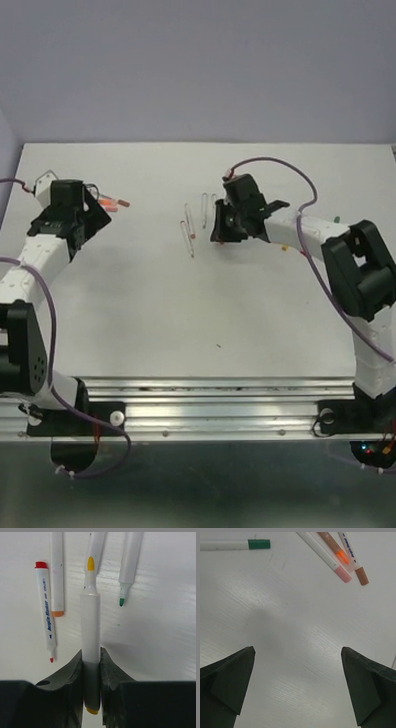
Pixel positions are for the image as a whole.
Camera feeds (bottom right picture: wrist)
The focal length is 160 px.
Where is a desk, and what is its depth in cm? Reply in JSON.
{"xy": [294, 622], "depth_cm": 25.5}
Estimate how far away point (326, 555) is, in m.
0.249
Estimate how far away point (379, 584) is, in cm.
28.7
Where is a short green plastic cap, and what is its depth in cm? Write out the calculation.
Location: (258, 544)
Opposite edges: (248, 544), (270, 544)
Apparent span = 270 − 248 = 22 px
Actual span ≈ 3.0 cm
Depth = focal length × actual span ÷ apparent span = 160 × 3.0 ÷ 22 = 21.8 cm
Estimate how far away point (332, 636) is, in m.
0.275
